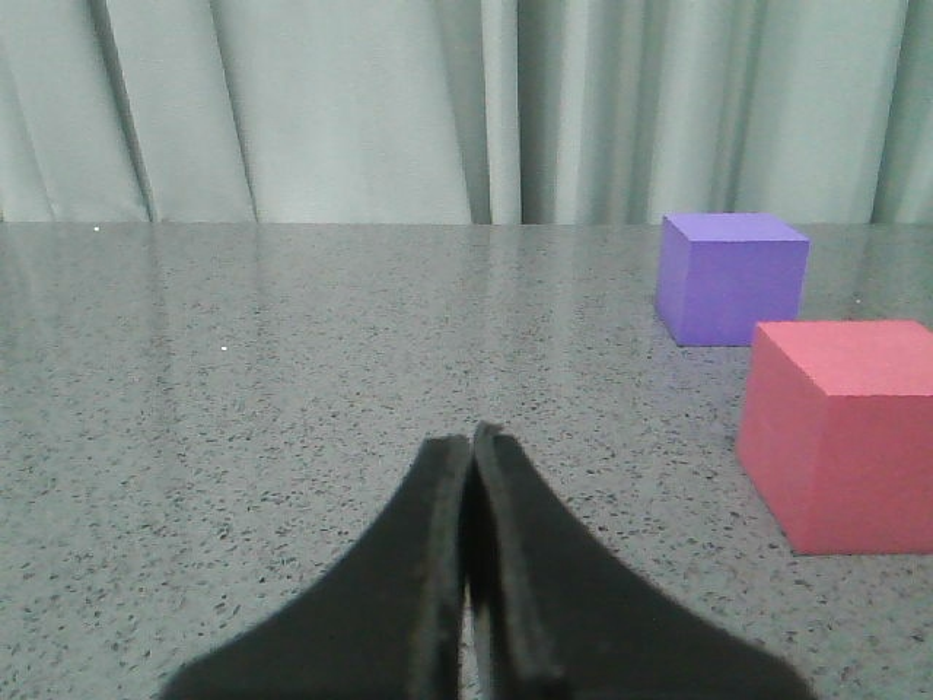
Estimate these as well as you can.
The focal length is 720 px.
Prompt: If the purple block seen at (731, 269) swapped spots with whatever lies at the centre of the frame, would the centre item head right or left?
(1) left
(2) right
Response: 2

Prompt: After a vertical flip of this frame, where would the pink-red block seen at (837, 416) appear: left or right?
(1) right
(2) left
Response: 1

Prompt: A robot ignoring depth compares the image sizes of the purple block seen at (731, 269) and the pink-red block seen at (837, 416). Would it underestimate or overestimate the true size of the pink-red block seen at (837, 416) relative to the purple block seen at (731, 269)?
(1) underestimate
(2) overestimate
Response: 2

